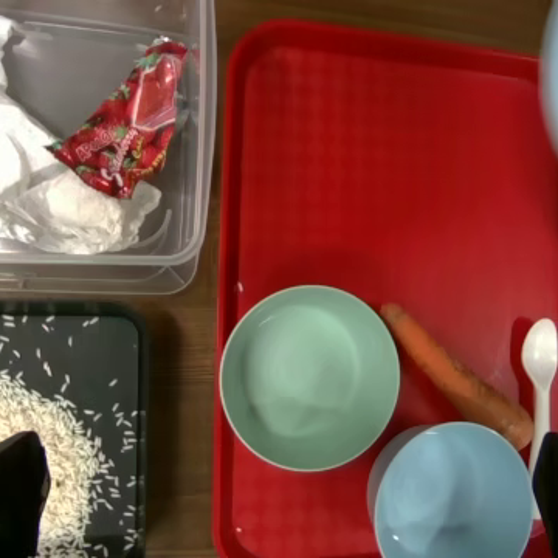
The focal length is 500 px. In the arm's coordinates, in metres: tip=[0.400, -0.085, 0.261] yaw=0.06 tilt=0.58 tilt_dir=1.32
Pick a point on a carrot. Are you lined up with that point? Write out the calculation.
Carrot: pixel (485, 408)
Where the gripper would land: (221, 367)
Error right in the image ~ 0.191 m
Error up in the image ~ -0.032 m
Image right, in the arm's axes = (cos(yaw), sin(yaw)) = (cos(0.06), sin(0.06)) = (0.998, 0.060)
Image up, in the arm's axes = (-sin(yaw), cos(yaw)) = (-0.060, 0.998)
Move = error right * image right + error up * image up = 0.191 * (0.998, 0.060) + (-0.032) * (-0.060, 0.998) = (0.193, -0.020) m
Target = tip + move = (0.400, -0.085) + (0.193, -0.020) = (0.593, -0.105) m
Distance to move = sqrt(0.193**2 + (-0.020)**2) = 0.194 m
Lined up (within 0.02 m)? 0.194 >= 0.02, so no
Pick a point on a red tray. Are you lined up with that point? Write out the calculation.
Red tray: pixel (403, 200)
Where the gripper would land: (221, 367)
Error right in the image ~ 0.142 m
Error up in the image ~ 0.126 m
Image right, in the arm's axes = (cos(yaw), sin(yaw)) = (cos(0.06), sin(0.06)) = (0.998, 0.060)
Image up, in the arm's axes = (-sin(yaw), cos(yaw)) = (-0.060, 0.998)
Move = error right * image right + error up * image up = 0.142 * (0.998, 0.060) + 0.126 * (-0.060, 0.998) = (0.134, 0.134) m
Target = tip + move = (0.400, -0.085) + (0.134, 0.134) = (0.534, 0.049) m
Distance to move = sqrt(0.134**2 + 0.134**2) = 0.190 m
Lined up (within 0.02 m)? 0.190 >= 0.02, so no
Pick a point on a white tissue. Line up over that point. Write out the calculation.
White tissue: pixel (37, 208)
Where the gripper would land: (221, 367)
Error right in the image ~ -0.110 m
Error up in the image ~ 0.092 m
Image right, in the arm's axes = (cos(yaw), sin(yaw)) = (cos(0.06), sin(0.06)) = (0.998, 0.060)
Image up, in the arm's axes = (-sin(yaw), cos(yaw)) = (-0.060, 0.998)
Move = error right * image right + error up * image up = -0.110 * (0.998, 0.060) + 0.092 * (-0.060, 0.998) = (-0.115, 0.085) m
Target = tip + move = (0.400, -0.085) + (-0.115, 0.085) = (0.285, 0.000) m
Distance to move = sqrt((-0.115)**2 + 0.085**2) = 0.143 m
Lined up already (within 0.02 m)? 0.143 >= 0.02, so no
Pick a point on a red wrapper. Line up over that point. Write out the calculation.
Red wrapper: pixel (113, 152)
Where the gripper would land: (221, 367)
Error right in the image ~ -0.072 m
Error up in the image ~ 0.136 m
Image right, in the arm's axes = (cos(yaw), sin(yaw)) = (cos(0.06), sin(0.06)) = (0.998, 0.060)
Image up, in the arm's axes = (-sin(yaw), cos(yaw)) = (-0.060, 0.998)
Move = error right * image right + error up * image up = -0.072 * (0.998, 0.060) + 0.136 * (-0.060, 0.998) = (-0.080, 0.131) m
Target = tip + move = (0.400, -0.085) + (-0.080, 0.131) = (0.320, 0.046) m
Distance to move = sqrt((-0.080)**2 + 0.131**2) = 0.153 m
Lined up already (within 0.02 m)? 0.153 >= 0.02, so no
